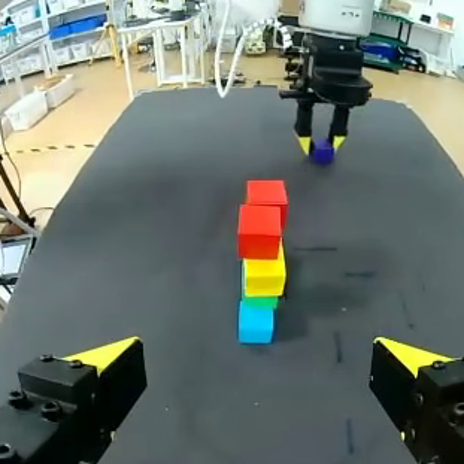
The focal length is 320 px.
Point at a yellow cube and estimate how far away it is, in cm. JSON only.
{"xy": [264, 276], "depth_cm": 23.5}
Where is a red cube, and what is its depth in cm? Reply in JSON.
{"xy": [257, 232], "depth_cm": 22.4}
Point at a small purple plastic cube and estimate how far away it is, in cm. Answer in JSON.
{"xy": [324, 152], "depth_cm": 47.7}
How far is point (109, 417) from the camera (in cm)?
7.0
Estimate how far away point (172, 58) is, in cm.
321.8
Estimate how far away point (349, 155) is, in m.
0.51
